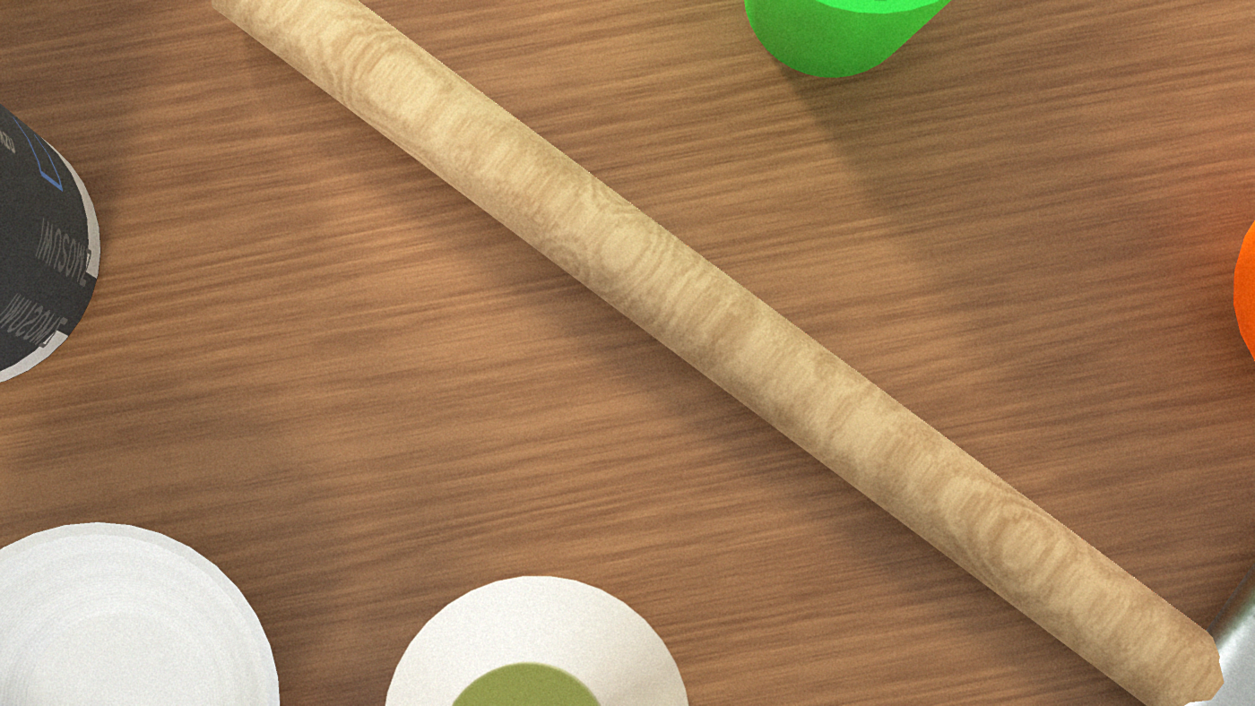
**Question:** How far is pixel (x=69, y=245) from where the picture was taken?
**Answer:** About 0.543 meters from the camera.

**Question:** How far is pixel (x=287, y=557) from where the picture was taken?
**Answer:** About 0.570 meters from the camera.

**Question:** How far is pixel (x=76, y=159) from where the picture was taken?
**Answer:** About 0.583 meters from the camera.

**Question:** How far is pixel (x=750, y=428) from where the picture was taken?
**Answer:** About 0.575 meters from the camera.

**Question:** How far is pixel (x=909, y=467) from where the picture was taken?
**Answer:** About 0.549 meters from the camera.

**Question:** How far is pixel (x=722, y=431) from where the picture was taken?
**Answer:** About 0.575 meters from the camera.

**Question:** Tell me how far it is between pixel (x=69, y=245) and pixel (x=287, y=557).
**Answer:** About 0.100 meters apart.

